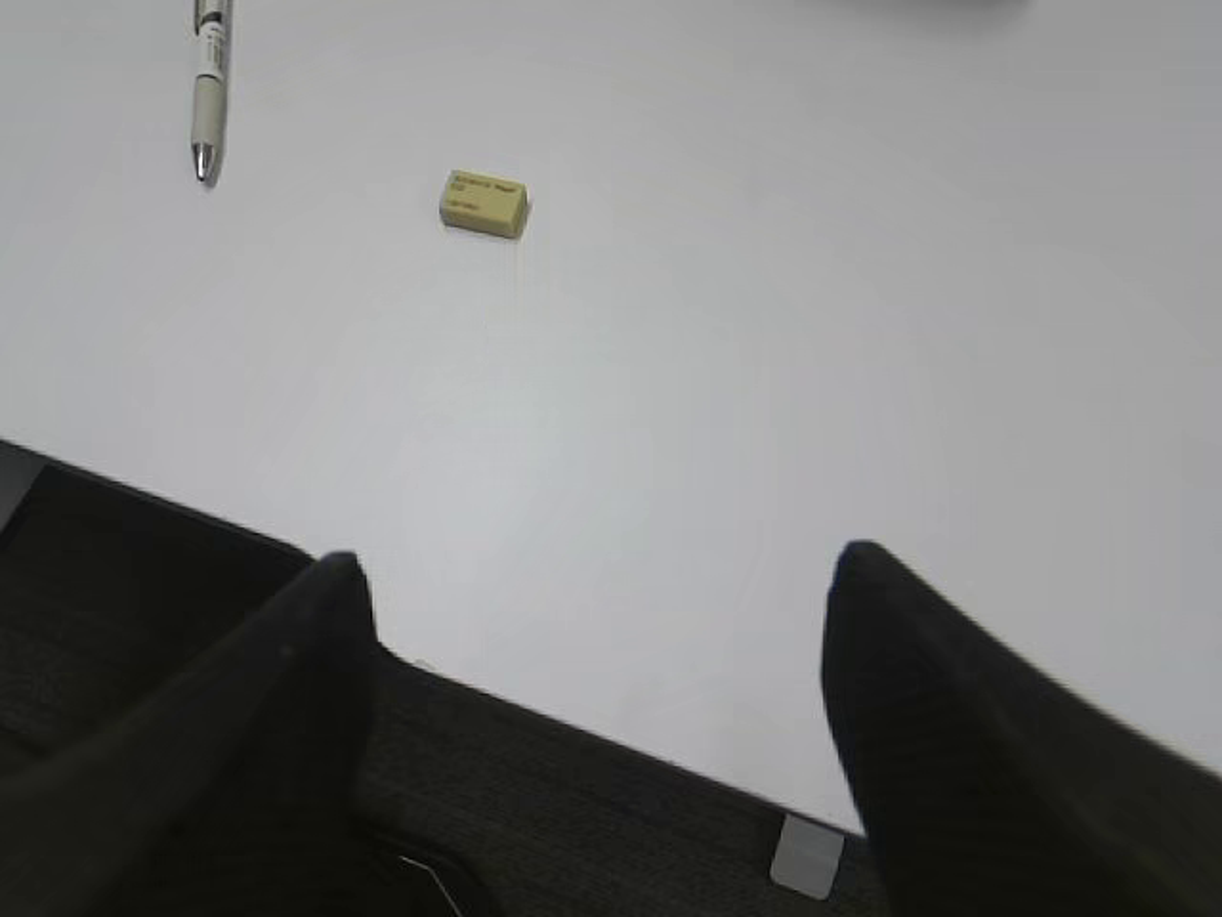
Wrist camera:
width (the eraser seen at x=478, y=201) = 2 cm
